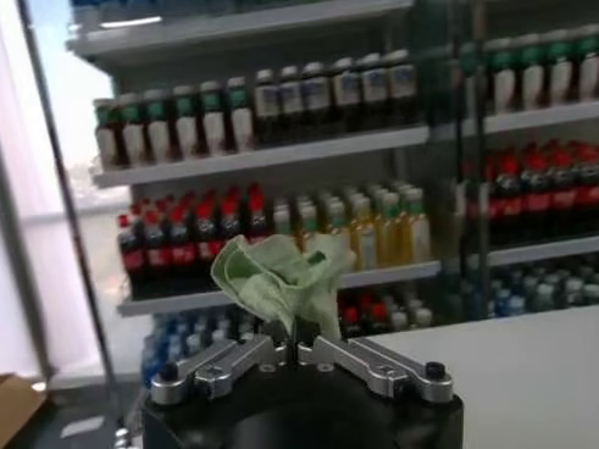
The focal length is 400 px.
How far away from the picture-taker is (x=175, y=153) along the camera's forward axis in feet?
3.48

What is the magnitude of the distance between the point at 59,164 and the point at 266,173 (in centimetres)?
64.2

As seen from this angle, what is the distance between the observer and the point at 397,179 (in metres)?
1.39

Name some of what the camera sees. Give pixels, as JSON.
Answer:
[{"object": "green shirt", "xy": [282, 281]}]

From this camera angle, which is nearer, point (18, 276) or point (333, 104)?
point (333, 104)

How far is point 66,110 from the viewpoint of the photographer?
1.39 meters

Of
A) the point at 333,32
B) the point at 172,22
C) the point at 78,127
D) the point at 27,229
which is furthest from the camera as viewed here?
the point at 27,229

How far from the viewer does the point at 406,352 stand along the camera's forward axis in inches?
23.21

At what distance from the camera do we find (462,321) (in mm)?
1096

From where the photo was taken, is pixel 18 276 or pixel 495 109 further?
pixel 18 276

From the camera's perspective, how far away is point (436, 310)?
120.5cm

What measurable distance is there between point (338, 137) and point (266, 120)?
7.62 inches

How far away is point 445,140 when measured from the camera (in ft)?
3.33

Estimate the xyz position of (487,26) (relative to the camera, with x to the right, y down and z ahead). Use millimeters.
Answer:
(582, -618, 1314)

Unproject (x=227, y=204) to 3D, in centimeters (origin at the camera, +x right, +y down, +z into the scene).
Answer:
(-19.7, -5.4, 108.0)

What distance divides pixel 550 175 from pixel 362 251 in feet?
1.79

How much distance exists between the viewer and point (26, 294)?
1641 millimetres

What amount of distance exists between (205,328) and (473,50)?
98.3cm
